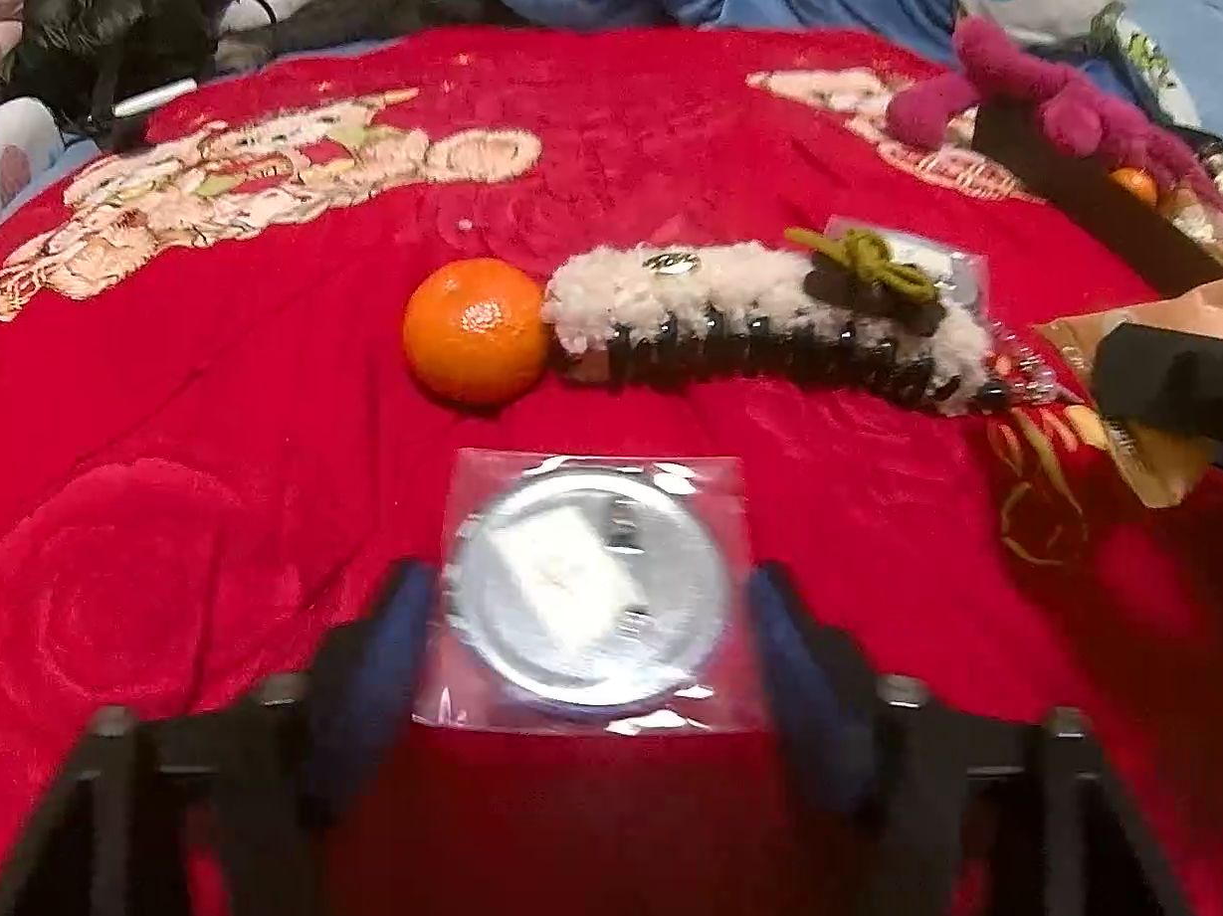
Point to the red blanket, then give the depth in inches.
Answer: 188,427, 6 in
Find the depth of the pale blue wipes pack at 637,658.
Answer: pale blue wipes pack not visible
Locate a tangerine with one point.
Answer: 474,330
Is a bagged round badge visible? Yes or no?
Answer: yes
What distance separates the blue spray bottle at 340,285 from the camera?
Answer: not found
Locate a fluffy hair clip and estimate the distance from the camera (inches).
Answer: 760,322, 6 in
